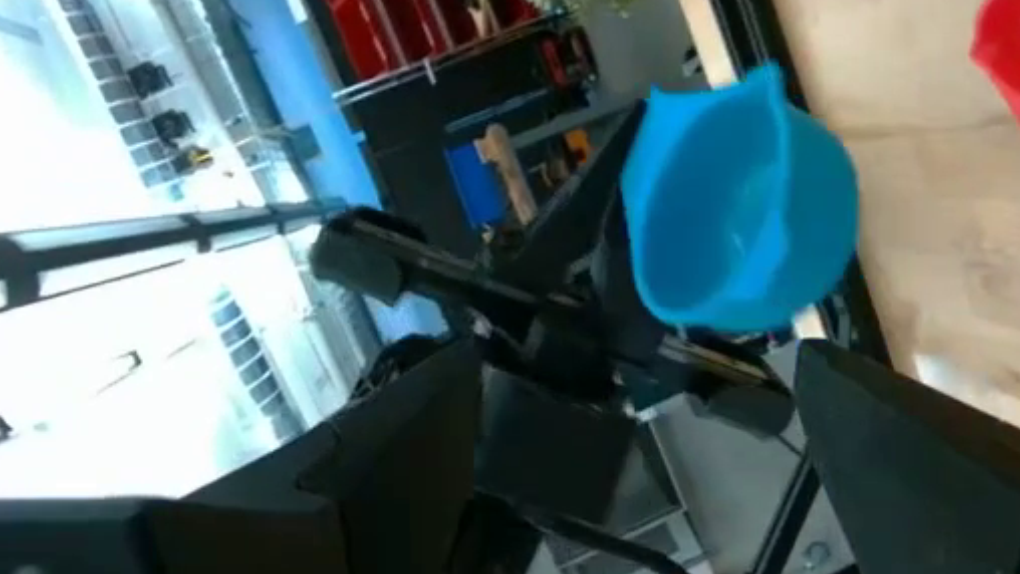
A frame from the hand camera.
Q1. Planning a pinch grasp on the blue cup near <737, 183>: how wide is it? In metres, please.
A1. 0.066 metres.

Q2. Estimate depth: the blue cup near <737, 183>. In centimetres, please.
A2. 17.5 centimetres.

